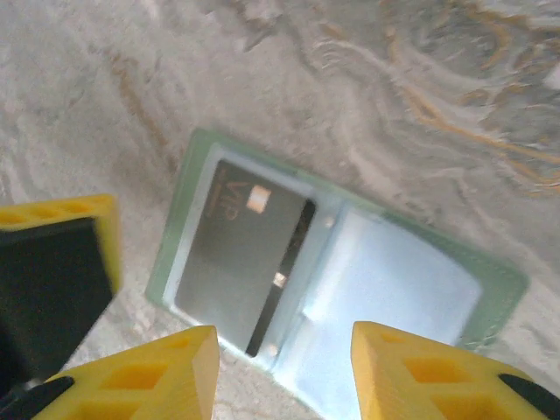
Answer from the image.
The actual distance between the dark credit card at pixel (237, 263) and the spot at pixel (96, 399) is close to 11.8 cm.
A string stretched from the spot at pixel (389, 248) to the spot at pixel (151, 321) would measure 14.8 cm.
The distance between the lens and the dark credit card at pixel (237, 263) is 17.6 cm.
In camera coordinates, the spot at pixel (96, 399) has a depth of 5.9 cm.
